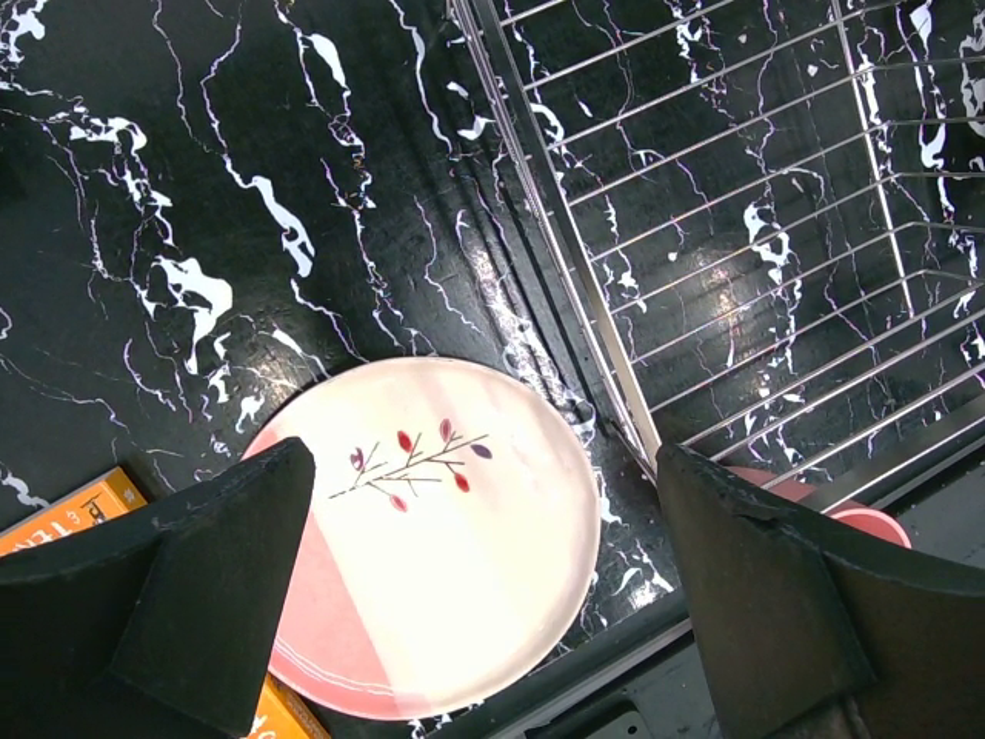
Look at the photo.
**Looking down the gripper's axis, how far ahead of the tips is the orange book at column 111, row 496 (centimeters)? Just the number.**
5.4

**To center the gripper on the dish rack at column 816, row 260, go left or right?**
right

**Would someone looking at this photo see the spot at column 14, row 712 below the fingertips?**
yes

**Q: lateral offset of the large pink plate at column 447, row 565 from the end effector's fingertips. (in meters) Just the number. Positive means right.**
-0.025

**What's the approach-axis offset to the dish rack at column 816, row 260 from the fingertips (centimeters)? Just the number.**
21.2

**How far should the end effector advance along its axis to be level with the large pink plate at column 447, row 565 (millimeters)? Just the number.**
56

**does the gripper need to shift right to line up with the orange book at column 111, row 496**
no

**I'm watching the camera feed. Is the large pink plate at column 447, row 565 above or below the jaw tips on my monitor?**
below

